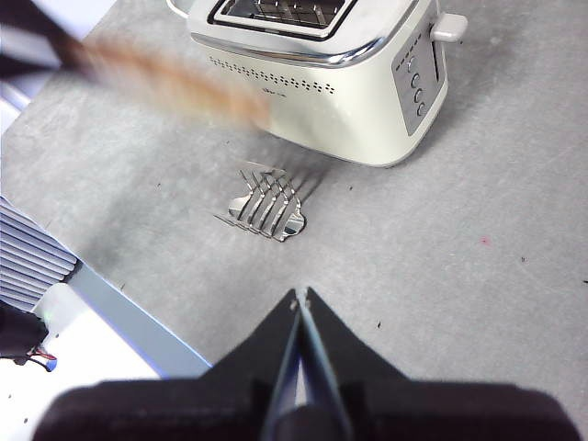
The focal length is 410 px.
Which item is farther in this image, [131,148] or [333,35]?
[131,148]

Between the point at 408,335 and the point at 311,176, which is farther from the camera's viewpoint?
the point at 311,176

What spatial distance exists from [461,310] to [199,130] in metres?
0.455

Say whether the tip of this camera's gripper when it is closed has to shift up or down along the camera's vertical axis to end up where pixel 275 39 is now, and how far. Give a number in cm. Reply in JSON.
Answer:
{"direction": "up", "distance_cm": 19.3}

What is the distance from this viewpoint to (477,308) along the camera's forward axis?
1.269 feet

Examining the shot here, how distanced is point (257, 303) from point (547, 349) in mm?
286

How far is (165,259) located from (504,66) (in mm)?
484

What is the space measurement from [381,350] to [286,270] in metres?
0.140

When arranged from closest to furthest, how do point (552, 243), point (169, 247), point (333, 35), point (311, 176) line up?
1. point (333, 35)
2. point (552, 243)
3. point (311, 176)
4. point (169, 247)

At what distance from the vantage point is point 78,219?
2.139 feet

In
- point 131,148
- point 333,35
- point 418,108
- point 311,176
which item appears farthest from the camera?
point 131,148

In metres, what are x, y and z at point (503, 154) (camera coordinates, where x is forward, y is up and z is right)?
(0.441, 0.068, 0.214)

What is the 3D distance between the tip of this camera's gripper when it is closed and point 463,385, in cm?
6.9

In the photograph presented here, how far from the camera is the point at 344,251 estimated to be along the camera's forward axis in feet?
1.518

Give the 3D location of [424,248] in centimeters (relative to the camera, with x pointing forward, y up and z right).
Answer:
(43.0, -3.1, 12.7)

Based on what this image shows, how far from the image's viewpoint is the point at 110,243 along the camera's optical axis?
60.3 cm

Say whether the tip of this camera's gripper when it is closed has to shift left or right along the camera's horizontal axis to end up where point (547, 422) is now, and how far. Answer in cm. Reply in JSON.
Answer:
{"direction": "right", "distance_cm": 3.0}

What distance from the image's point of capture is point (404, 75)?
379mm

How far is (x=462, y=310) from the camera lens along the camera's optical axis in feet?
1.282

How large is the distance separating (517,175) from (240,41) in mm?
307

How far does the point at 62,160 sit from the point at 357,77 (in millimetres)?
610

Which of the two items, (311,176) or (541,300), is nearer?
(541,300)

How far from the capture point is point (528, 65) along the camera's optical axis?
0.476 metres

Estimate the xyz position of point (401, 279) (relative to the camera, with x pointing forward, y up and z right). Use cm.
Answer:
(42.5, -6.2, 10.2)

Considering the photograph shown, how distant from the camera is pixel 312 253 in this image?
1.564ft

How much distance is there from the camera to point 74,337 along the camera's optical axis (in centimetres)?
56.4

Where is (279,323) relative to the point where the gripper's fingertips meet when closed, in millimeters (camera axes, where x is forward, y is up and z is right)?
(-21, 4, -6)
